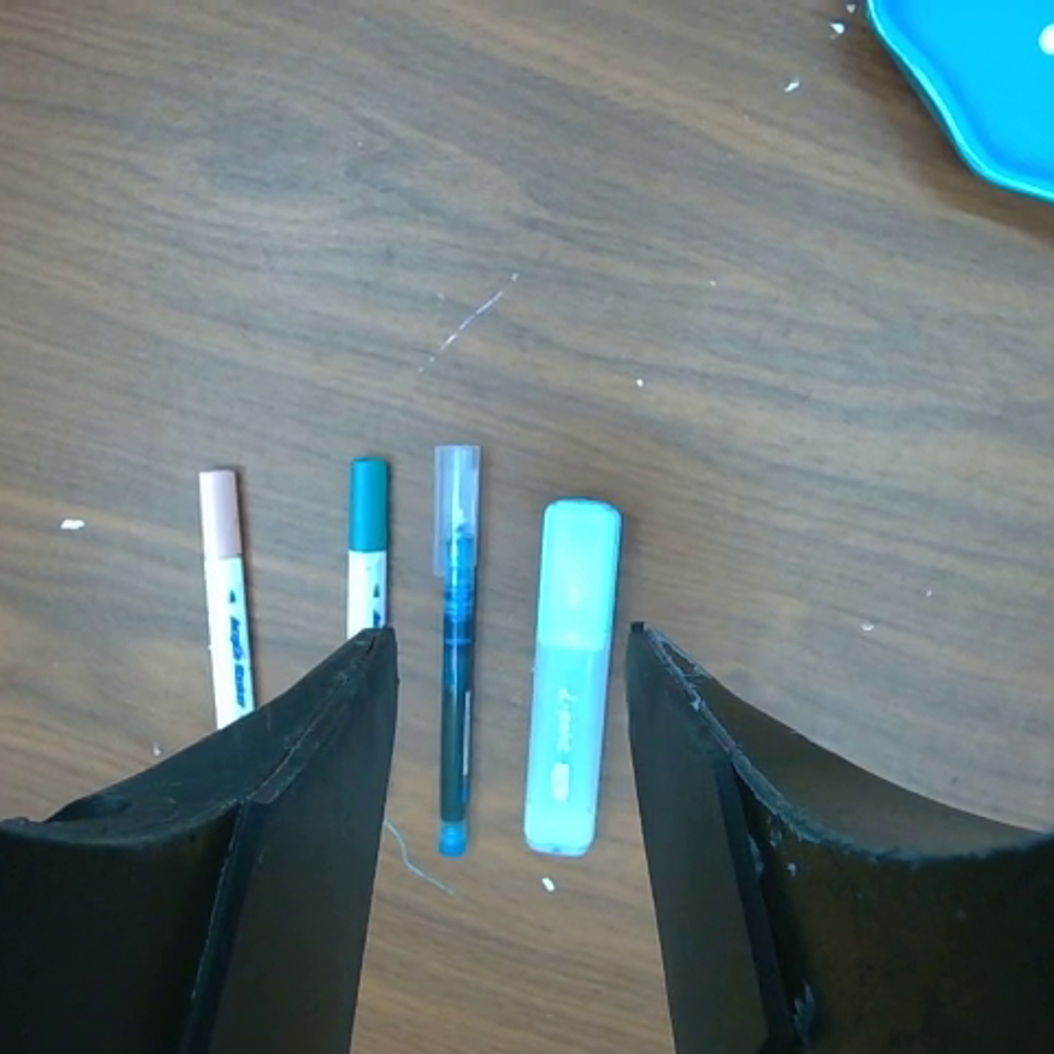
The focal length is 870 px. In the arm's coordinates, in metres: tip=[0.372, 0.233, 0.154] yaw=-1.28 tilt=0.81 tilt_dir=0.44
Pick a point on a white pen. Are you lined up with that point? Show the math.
White pen: pixel (369, 532)
Spot straight below the gripper: (570, 569)
Offset right in the picture ≈ -0.067 m
Offset up in the picture ≈ 0.010 m
Picture right, in the arm's axes = (cos(yaw), sin(yaw)) = (cos(-1.28), sin(-1.28)) = (0.287, -0.958)
Picture up, in the arm's axes = (-sin(yaw), cos(yaw)) = (0.958, 0.287)
Move = offset right × picture right + offset up × picture up = -0.067 × (0.287, -0.958) + 0.010 × (0.958, 0.287) = (-0.010, 0.067) m
Target = tip + move = (0.372, 0.233) + (-0.010, 0.067) = (0.362, 0.300) m
Length of the move = √((-0.010)² + 0.067²) = 0.068 m
Lined up (within 0.02 m)? 0.068 ≥ 0.02, so no
